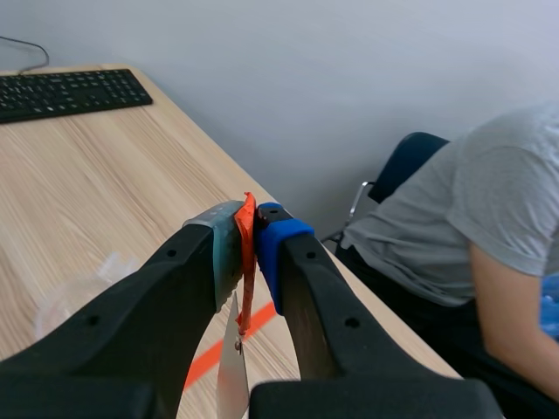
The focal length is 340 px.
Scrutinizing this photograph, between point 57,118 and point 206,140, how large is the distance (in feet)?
0.859

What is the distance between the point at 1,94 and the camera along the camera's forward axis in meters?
0.564

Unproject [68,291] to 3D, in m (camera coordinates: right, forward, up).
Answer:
(-0.260, 0.405, -0.100)

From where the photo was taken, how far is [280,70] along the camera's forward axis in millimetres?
810

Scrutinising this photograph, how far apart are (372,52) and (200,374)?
2.442ft

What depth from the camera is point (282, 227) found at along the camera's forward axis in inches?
4.09

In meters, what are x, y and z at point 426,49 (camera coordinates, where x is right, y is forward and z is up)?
(0.330, 0.789, 0.370)

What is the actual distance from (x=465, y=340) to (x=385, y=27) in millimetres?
723

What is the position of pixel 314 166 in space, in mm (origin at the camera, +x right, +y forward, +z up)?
(89, 1024, 123)

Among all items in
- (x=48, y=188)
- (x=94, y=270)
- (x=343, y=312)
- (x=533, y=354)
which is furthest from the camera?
(x=533, y=354)

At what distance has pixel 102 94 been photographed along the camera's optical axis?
65.6cm

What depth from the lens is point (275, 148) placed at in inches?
38.25

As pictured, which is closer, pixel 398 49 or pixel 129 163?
pixel 129 163

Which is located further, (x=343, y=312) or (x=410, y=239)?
(x=410, y=239)

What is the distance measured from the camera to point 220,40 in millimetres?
755

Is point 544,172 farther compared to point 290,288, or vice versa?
point 544,172

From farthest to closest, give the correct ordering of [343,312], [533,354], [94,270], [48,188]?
[533,354] > [48,188] > [94,270] > [343,312]

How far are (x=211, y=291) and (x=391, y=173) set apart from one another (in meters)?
0.861

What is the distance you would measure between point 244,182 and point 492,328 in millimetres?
507

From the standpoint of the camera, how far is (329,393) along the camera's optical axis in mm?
44

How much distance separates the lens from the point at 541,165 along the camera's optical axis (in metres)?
0.518

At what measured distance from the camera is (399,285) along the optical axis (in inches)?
31.28

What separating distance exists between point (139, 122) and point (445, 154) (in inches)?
24.70
